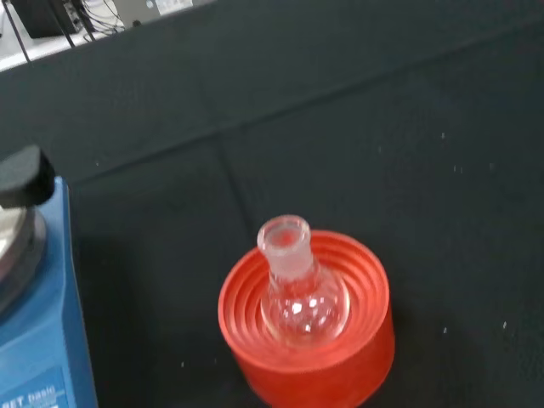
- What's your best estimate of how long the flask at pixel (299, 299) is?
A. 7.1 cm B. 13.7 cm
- A.
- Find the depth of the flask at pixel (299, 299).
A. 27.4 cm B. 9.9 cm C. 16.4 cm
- A.
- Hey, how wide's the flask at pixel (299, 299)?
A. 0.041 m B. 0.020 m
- A.
